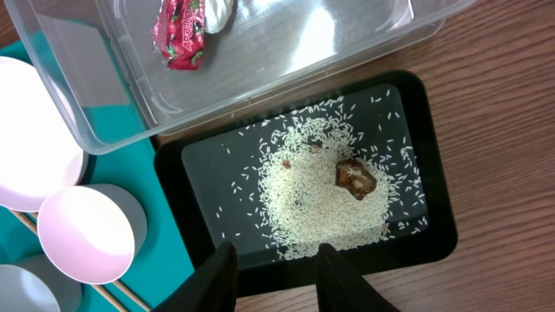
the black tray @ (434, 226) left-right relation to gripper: right
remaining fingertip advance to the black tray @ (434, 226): 17 cm
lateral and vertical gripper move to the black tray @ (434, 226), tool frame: right 17 cm / down 12 cm
